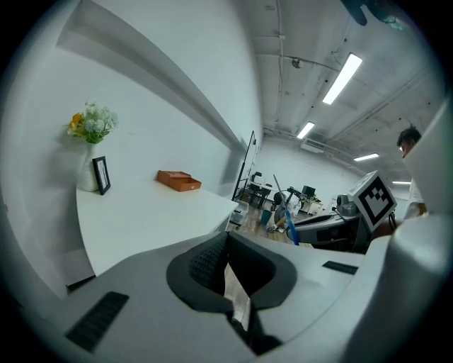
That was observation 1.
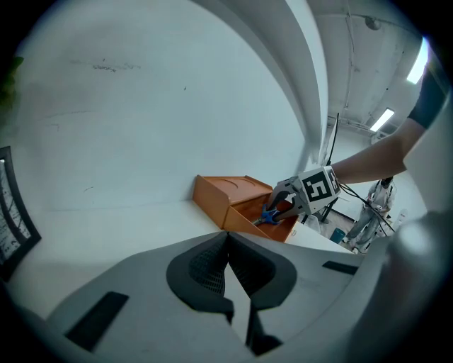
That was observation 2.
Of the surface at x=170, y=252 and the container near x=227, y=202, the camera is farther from the container near x=227, y=202.
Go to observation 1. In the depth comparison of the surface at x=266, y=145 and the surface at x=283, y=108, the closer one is the surface at x=283, y=108.
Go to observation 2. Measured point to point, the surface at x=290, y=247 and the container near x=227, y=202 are 0.7 feet apart.
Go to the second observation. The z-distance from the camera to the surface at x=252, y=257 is 0.2 feet.
